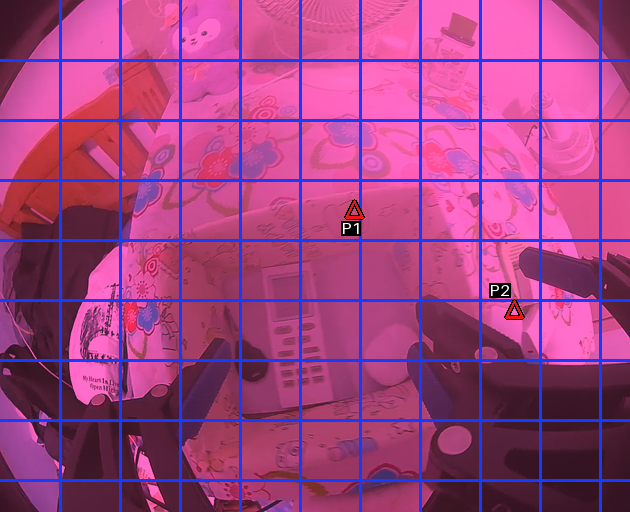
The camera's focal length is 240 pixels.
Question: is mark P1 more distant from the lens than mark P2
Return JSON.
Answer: {"value": false}

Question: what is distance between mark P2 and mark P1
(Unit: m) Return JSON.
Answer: {"value_m": 0.203}

